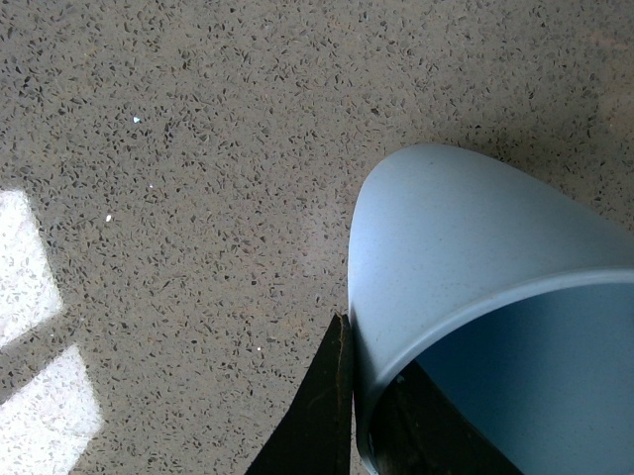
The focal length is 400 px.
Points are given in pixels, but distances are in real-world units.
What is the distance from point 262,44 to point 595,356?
173 millimetres

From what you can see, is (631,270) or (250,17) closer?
(631,270)

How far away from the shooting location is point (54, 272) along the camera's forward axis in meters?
0.179

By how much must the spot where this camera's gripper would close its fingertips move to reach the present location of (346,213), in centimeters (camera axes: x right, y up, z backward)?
(0.5, 3.6, -8.9)

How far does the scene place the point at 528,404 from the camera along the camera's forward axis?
0.391 feet

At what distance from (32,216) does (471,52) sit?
21.6 cm

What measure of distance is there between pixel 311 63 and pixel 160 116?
0.072m

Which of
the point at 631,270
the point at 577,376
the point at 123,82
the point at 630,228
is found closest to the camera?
the point at 631,270

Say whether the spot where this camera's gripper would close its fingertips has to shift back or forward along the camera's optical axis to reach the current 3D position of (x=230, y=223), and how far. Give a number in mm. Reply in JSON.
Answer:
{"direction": "forward", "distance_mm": 83}

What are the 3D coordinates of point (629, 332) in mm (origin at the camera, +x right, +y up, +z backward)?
(87, -25, -109)

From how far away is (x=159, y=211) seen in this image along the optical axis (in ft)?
0.591

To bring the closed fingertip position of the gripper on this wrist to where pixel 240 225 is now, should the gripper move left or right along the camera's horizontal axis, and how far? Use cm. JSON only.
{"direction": "left", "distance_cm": 4.5}

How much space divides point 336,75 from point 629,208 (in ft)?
0.559

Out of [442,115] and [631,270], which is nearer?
[631,270]

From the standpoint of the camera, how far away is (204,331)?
0.624 ft

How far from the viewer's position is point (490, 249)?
73mm

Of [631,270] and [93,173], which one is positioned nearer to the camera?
[631,270]

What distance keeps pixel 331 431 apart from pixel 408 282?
0.106ft

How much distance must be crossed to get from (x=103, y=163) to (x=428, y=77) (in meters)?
0.154

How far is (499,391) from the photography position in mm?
124

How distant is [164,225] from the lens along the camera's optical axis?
0.595 ft

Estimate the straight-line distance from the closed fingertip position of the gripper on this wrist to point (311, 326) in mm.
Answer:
98

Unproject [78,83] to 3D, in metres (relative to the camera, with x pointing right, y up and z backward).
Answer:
(-0.103, 0.069, -0.169)

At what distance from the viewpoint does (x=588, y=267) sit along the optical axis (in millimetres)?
63

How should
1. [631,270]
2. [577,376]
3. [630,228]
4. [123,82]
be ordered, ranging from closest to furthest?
[631,270] < [577,376] < [123,82] < [630,228]

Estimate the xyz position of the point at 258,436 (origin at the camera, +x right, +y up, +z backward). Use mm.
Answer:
(-30, -100, -203)

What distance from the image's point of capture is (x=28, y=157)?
17.1cm
